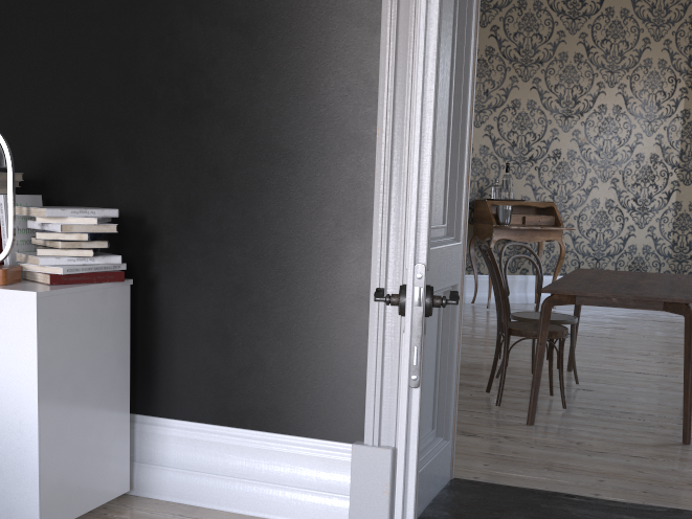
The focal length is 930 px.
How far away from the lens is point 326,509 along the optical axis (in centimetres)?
339

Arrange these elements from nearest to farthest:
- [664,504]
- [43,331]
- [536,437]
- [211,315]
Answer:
1. [43,331]
2. [211,315]
3. [664,504]
4. [536,437]

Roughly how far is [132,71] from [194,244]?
0.70m

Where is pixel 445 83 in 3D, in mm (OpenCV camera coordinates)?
(380, -672, 3626)

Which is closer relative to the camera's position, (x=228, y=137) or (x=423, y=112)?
(x=423, y=112)

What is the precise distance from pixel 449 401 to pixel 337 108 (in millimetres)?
1344

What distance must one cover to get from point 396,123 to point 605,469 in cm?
207

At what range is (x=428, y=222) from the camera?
219 centimetres

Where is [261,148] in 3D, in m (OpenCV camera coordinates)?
(-0.31, -0.41, 3.44)

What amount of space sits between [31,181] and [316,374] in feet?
4.74

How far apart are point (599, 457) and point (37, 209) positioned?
2.87m

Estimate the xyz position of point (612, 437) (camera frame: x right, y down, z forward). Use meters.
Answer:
(1.42, 0.95, 4.89)

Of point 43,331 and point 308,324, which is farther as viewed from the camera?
point 308,324

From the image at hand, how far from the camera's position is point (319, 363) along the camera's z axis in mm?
3409

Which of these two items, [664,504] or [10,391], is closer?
[10,391]

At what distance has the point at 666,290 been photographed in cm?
524

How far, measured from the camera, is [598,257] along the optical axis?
1129cm

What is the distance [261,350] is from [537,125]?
8.11 meters

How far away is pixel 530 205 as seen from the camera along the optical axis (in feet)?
34.3

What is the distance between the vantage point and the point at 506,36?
1077cm

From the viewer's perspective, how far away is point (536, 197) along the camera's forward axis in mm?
11019

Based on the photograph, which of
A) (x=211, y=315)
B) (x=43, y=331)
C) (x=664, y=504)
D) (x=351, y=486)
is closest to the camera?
(x=43, y=331)

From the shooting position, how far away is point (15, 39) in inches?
149
